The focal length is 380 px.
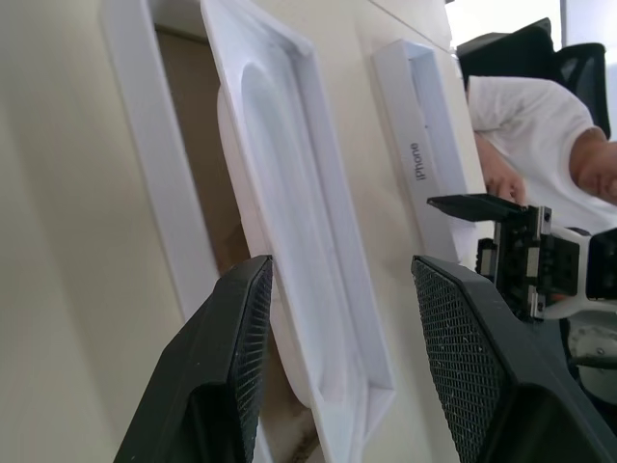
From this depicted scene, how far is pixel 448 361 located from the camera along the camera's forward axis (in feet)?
0.26

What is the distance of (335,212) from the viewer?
7.68 inches

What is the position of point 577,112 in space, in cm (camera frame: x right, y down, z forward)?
(62.8, -28.3, 87.5)

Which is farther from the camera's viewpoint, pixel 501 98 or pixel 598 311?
pixel 501 98

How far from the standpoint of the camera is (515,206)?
10.02 inches

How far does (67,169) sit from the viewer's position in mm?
104

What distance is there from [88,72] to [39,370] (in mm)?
84

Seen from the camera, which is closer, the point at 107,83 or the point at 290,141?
the point at 107,83

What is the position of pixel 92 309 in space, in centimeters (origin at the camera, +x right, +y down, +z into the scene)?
(-5.9, 2.1, 10.3)

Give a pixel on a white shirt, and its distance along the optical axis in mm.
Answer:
(540, 125), 875 mm

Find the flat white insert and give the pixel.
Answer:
(289, 193)

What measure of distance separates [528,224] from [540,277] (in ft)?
0.12

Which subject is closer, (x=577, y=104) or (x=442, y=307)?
(x=442, y=307)

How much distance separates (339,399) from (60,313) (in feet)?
0.37

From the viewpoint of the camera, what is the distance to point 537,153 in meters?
0.88

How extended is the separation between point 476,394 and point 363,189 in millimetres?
201

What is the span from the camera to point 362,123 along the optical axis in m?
0.28

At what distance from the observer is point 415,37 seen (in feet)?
1.39

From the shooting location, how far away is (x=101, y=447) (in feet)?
0.33
